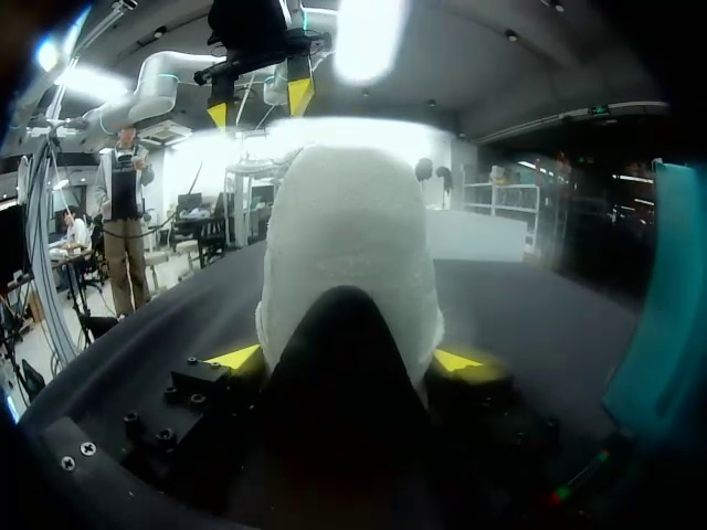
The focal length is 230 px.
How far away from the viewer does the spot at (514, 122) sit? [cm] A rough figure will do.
Its depth is about 281cm.
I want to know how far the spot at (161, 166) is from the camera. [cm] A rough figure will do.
It's about 371cm away.
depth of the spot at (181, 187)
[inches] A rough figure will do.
Estimated at 157in.
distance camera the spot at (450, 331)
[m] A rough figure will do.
About 0.18m.
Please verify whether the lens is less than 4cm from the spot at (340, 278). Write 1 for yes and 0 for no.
0
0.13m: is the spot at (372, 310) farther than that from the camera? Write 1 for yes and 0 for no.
0
